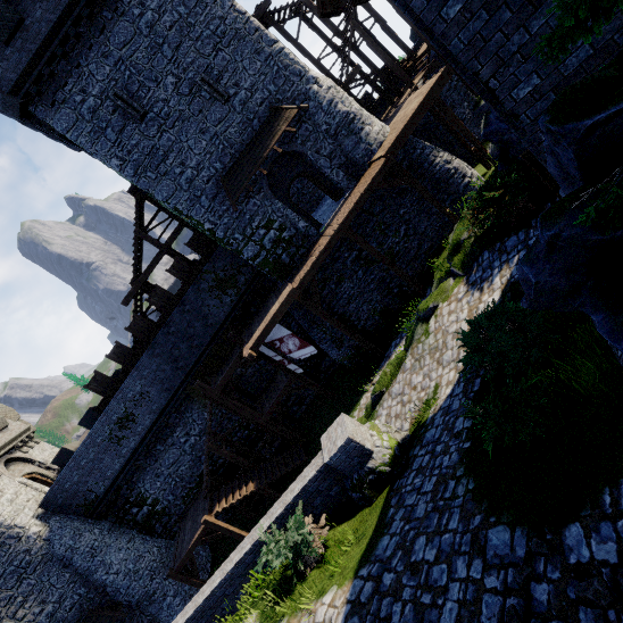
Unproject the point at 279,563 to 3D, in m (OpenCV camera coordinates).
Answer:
(-0.66, 5.35, 7.83)

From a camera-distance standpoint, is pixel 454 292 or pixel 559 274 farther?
pixel 454 292

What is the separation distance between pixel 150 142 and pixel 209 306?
8871 millimetres

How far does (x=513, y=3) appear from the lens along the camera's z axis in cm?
448

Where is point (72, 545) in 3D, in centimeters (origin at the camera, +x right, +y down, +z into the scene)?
(-1246, 1223, 1991)

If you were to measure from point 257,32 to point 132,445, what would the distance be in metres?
23.0

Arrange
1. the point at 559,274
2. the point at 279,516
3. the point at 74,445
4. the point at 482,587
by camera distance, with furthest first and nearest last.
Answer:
the point at 74,445, the point at 279,516, the point at 482,587, the point at 559,274

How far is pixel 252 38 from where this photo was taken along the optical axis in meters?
17.6

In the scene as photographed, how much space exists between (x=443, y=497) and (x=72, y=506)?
23.0m

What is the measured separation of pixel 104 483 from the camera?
21655mm

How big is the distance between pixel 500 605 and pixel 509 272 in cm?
811

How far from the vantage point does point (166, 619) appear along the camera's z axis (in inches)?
827

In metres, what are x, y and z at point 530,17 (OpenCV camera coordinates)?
(2.84, -3.80, 4.52)

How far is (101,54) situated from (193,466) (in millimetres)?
22288

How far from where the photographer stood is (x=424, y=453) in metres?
8.63

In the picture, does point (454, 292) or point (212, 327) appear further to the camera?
point (212, 327)

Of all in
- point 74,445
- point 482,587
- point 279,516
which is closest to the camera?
point 482,587

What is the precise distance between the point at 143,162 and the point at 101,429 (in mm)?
14693

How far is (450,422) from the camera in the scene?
8.62m

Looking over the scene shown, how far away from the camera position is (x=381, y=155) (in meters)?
17.3

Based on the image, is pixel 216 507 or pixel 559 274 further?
pixel 216 507

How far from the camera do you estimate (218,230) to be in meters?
19.2

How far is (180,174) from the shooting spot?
18324 millimetres
